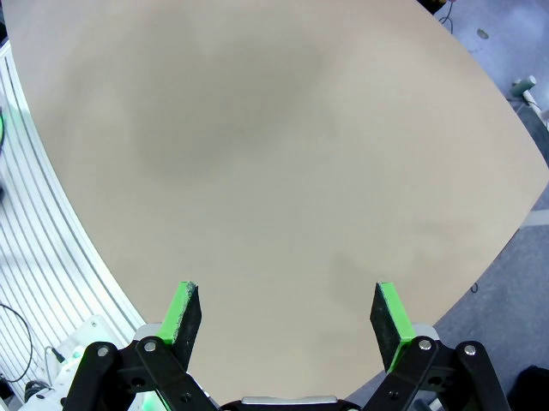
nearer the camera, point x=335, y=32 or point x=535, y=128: point x=335, y=32
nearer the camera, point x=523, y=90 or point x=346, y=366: point x=346, y=366
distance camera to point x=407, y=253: 35.0 cm
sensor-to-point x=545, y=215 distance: 120.7 cm
